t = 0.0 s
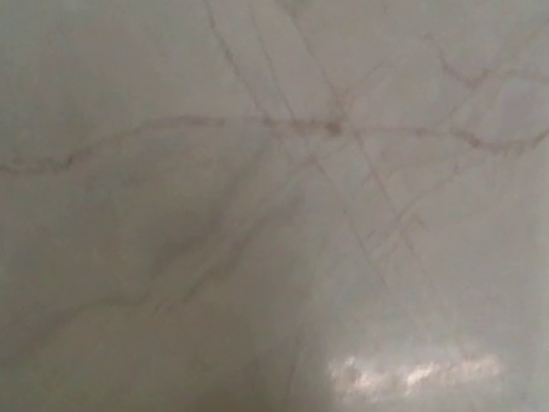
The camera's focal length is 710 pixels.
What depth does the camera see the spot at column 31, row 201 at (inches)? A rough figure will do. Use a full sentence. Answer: In camera coordinates, the spot at column 31, row 201 has a depth of 3 in.
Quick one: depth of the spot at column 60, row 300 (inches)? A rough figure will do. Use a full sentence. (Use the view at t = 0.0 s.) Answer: The camera's distance to the spot at column 60, row 300 comes out to 4 in.
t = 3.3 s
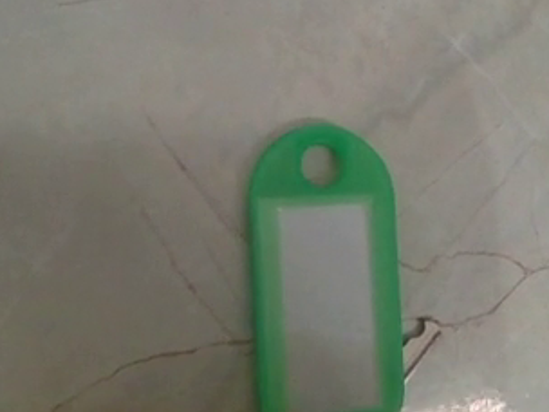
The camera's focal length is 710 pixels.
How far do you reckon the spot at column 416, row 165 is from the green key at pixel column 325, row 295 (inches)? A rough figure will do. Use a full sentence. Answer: The distance separating the spot at column 416, row 165 and the green key at pixel column 325, row 295 is roughly 1 in.
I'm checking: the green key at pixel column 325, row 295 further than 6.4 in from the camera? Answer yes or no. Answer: No
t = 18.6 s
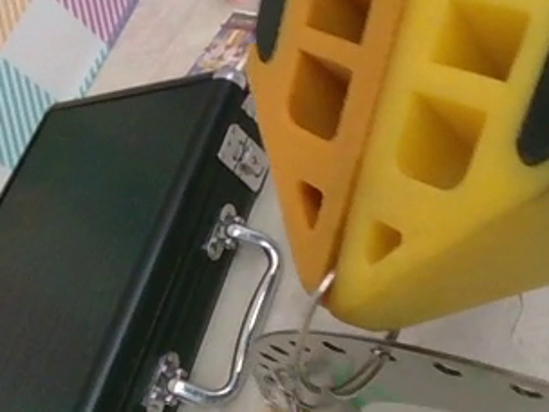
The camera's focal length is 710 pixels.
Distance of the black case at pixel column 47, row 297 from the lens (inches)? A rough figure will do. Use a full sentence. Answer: The black case at pixel column 47, row 297 lies at roughly 17 in from the camera.
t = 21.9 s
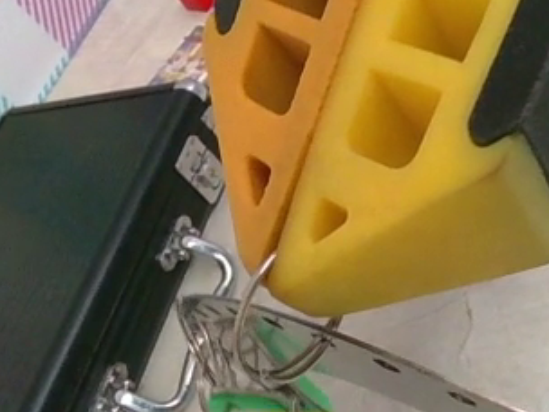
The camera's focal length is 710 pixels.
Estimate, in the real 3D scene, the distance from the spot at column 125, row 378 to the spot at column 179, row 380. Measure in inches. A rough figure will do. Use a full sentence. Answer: Measured in 3D, the distance from the spot at column 125, row 378 to the spot at column 179, row 380 is 1 in.
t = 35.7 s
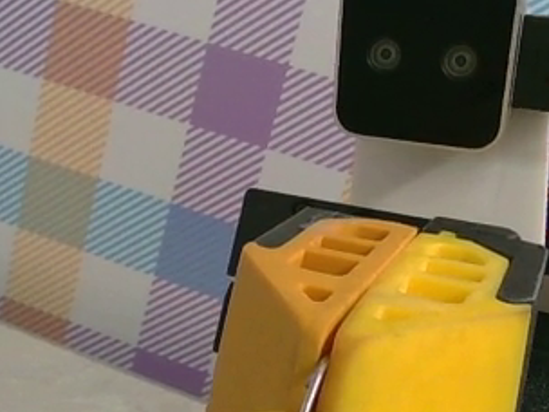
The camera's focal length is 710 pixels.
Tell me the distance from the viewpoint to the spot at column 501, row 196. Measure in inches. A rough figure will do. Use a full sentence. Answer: The camera is separated from the spot at column 501, row 196 by 7 in.
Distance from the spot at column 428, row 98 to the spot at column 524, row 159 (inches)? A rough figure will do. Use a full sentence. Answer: The spot at column 524, row 159 and the spot at column 428, row 98 sit about 1 in from each other.
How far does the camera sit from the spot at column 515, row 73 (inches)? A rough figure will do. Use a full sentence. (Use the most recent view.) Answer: The camera depth at the spot at column 515, row 73 is 6 in.
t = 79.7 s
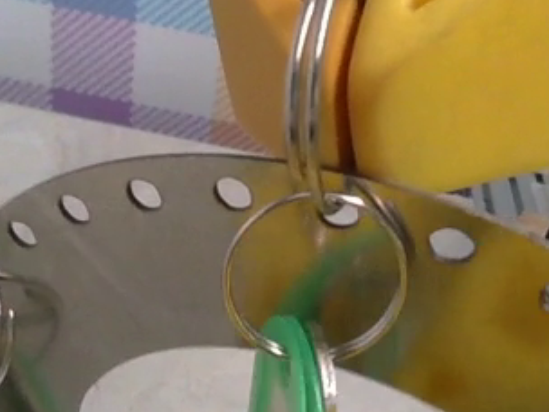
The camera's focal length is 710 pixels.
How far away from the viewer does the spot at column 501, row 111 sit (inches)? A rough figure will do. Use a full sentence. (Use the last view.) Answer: The spot at column 501, row 111 is at a depth of 3 in.
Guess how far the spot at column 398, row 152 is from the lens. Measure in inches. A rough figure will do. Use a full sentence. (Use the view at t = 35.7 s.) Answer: The camera's distance to the spot at column 398, row 152 comes out to 7 in.
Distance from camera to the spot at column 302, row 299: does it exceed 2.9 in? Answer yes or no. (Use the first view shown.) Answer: Yes
